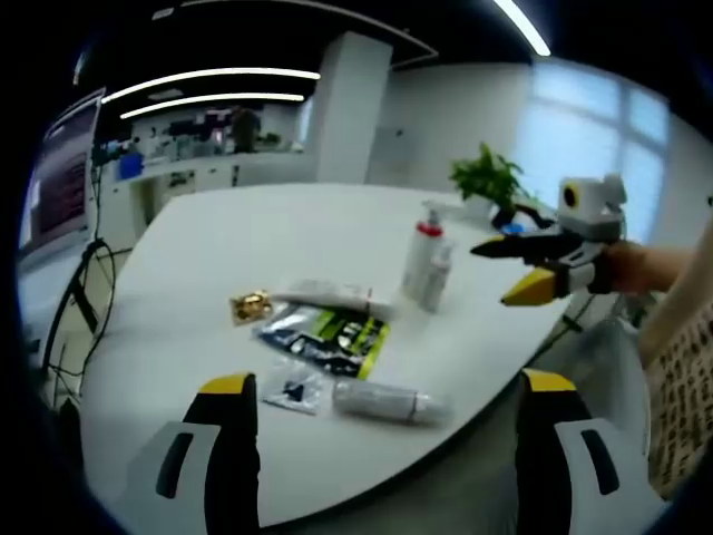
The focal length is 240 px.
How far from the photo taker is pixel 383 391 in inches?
8.53

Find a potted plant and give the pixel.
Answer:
(490, 178)

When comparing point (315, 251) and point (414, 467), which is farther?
point (315, 251)

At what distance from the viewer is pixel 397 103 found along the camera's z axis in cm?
284.7

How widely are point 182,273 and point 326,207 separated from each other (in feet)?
1.812

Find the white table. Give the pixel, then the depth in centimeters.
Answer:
[223,240], 47.3 centimeters

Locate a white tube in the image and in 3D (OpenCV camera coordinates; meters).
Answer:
[334,295], at (-0.065, 0.031, 0.343)

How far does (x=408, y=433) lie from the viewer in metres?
0.204

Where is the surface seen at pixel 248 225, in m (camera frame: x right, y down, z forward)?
(-0.356, -0.133, 0.567)

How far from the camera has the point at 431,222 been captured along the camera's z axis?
35.7 centimetres

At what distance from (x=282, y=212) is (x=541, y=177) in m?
2.264

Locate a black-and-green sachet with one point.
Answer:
(323, 334)

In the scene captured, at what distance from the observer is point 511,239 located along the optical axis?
9.97 inches

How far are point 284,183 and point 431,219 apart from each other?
110.0 cm

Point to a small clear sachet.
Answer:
[292,390]

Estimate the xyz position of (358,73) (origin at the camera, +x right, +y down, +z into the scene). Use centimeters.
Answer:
(-25.0, -237.7, 202.9)

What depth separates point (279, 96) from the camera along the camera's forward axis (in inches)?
148.65

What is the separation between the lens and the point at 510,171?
2.973 feet

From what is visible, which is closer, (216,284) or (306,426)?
(306,426)

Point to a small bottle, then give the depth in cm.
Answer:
(439, 279), 35.9 cm

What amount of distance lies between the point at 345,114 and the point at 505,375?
2941 millimetres

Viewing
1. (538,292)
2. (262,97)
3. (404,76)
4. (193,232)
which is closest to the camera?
(538,292)

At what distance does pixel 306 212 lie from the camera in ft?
2.370
